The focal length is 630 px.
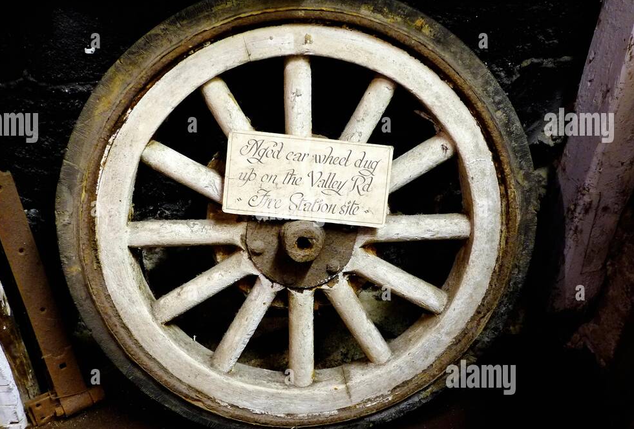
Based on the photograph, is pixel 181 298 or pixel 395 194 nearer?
pixel 181 298

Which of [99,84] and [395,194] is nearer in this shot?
[99,84]

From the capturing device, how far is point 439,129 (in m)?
1.39

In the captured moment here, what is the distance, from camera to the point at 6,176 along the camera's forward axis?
1428 millimetres

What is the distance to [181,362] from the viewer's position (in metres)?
1.43

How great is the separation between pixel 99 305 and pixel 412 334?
2.39 feet

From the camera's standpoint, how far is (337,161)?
4.38ft

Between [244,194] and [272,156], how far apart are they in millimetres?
99

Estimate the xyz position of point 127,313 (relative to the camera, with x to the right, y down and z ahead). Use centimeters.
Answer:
(-42, 22, 139)

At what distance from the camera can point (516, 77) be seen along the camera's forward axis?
1.59 meters

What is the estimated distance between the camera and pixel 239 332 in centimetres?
143

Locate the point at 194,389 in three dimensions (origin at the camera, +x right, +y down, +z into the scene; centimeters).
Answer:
(-28, 41, 145)

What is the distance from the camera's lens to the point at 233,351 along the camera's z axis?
4.73ft

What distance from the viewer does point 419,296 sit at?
4.79 ft

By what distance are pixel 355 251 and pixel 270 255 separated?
0.62 ft

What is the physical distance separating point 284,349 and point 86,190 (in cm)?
71

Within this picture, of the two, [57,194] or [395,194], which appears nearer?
[57,194]

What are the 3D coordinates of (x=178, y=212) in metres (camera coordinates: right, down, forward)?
(-0.36, -0.01, 1.63)

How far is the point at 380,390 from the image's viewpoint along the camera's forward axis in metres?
1.50

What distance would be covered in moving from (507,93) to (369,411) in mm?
845

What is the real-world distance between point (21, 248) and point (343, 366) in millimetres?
821
